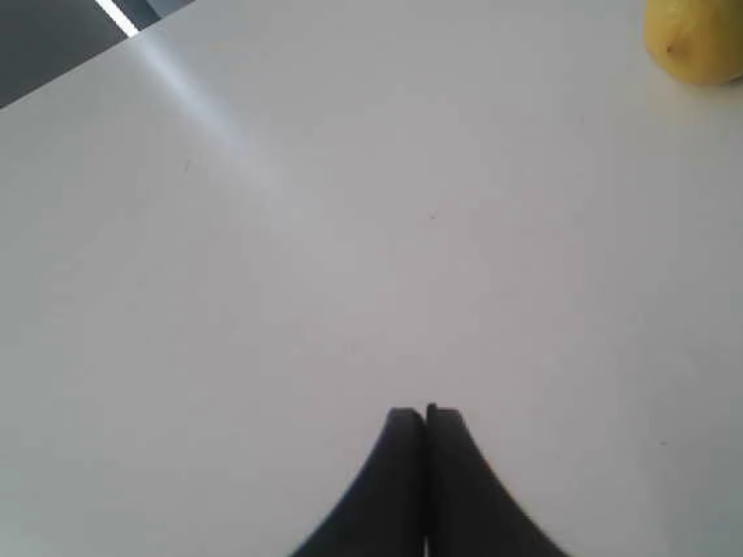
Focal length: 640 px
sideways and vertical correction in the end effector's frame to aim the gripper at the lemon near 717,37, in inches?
4.7 in to the right, 2.9 in up
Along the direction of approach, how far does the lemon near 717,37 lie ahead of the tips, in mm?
176 mm
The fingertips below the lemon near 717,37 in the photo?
yes
